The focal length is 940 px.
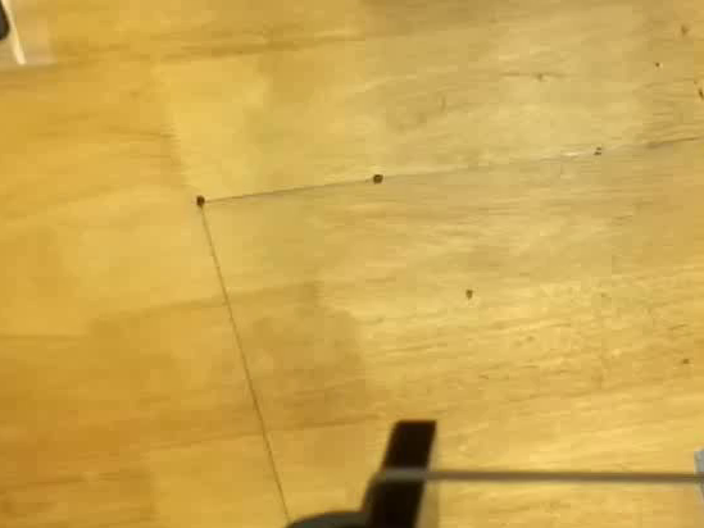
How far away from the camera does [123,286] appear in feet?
1.922

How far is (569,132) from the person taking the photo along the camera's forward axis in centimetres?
52.5

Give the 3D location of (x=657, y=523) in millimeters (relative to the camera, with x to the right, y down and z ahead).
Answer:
(204, 175, 600)

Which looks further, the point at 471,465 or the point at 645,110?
the point at 471,465

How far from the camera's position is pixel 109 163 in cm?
56.1

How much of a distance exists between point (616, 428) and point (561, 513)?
0.071 meters

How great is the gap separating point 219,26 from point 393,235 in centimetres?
14.6

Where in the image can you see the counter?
[522, 356]

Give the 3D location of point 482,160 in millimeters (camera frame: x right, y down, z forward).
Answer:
(75, -59, 535)

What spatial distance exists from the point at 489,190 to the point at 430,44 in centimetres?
8.7

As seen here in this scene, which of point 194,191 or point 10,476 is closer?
point 194,191

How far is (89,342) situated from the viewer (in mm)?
601

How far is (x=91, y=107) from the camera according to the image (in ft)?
1.812

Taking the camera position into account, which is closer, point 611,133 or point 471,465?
point 611,133

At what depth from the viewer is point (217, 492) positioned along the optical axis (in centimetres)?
62.8

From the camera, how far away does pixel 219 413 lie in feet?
1.994

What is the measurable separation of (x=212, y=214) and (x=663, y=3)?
10.98 inches

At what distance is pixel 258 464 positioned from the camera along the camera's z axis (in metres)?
0.618
